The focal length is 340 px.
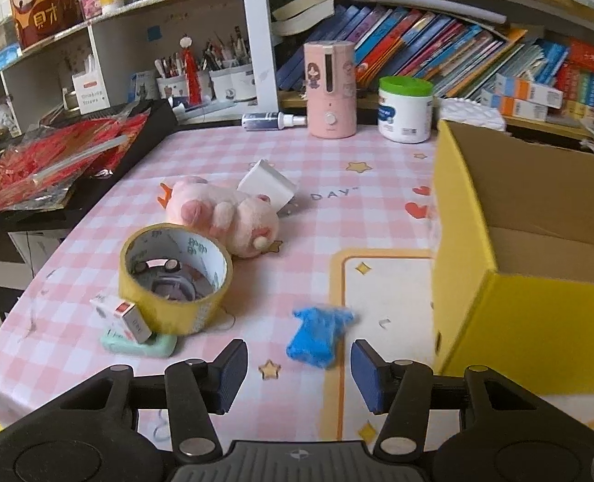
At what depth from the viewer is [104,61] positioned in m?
0.65

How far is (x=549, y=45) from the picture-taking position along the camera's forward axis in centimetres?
50.3

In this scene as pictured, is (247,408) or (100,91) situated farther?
(100,91)

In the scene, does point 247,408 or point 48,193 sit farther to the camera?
point 48,193

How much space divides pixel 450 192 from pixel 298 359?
6.63 inches

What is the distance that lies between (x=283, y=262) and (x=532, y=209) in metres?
0.28

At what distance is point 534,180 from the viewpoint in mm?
293

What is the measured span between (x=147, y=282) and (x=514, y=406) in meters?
0.26

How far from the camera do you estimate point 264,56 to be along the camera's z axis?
0.55 m

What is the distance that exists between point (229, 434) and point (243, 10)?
89.7cm

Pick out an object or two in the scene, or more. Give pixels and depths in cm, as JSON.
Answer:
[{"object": "yellow tape roll", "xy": [175, 289], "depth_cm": 26.0}, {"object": "mint-green bar", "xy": [144, 345], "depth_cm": 23.8}, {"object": "pink plush toy", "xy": [222, 216], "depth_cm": 28.7}, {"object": "yellow box", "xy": [553, 324], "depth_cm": 14.2}, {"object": "little white carton", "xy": [121, 317], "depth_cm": 21.3}, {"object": "white charger block", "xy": [267, 185], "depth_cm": 35.0}]

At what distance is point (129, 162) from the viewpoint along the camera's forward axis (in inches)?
20.71

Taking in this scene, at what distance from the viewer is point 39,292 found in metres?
0.31

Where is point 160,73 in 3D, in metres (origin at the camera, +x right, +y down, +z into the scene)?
(-0.342, -0.430, 0.747)

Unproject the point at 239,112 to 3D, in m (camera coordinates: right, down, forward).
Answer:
(-0.126, -0.287, 0.716)

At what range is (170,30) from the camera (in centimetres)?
77.5

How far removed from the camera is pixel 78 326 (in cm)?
27.2
